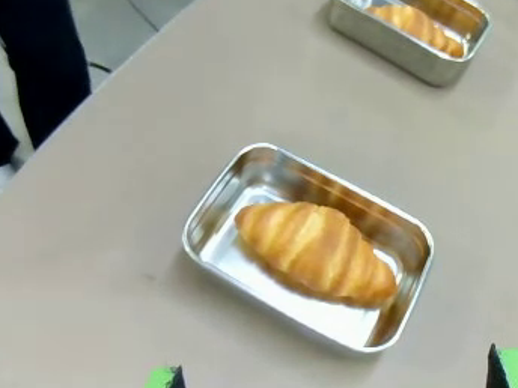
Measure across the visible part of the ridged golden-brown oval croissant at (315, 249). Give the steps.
True size ~ 12.6 cm
Edge pixels: (265, 203), (374, 305)
Size in the image = sqrt((374 - 265)**2 + (305 - 203)**2) = 149 px
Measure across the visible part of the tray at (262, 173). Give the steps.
True size ~ 19.3 cm
Edge pixels: (206, 194), (414, 303)
Size in the image = sqrt((414 - 206)**2 + (303 - 194)**2) = 235 px
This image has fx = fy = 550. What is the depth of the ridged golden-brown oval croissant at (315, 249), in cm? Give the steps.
Depth = focal length * true size / size in the image = 550 * 12.6 / 149 = 46.5 cm
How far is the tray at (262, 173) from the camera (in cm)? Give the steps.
Depth = focal length * true size / size in the image = 550 * 19.3 / 235 = 45.2 cm
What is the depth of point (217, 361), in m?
0.417
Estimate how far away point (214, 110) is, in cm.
53.9
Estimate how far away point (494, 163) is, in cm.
58.2
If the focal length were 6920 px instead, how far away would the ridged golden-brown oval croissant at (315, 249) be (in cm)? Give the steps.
Depth = focal length * true size / size in the image = 6920 * 12.6 / 149 = 585.2 cm
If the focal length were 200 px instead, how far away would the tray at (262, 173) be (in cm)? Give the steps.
Depth = focal length * true size / size in the image = 200 * 19.3 / 235 = 16.4 cm
